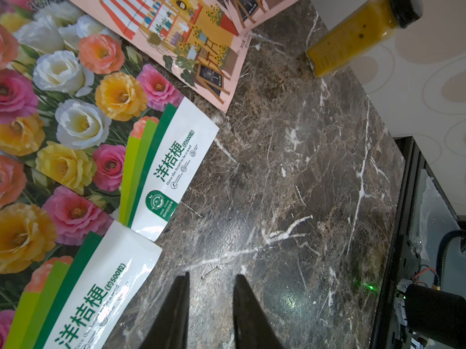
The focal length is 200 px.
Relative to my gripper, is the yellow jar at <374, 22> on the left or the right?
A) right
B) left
A) right

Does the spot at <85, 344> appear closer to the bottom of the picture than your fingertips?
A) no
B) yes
B) yes

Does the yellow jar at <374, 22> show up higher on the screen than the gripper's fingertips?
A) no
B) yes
B) yes

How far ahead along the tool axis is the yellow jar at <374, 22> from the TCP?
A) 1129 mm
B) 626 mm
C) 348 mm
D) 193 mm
D) 193 mm

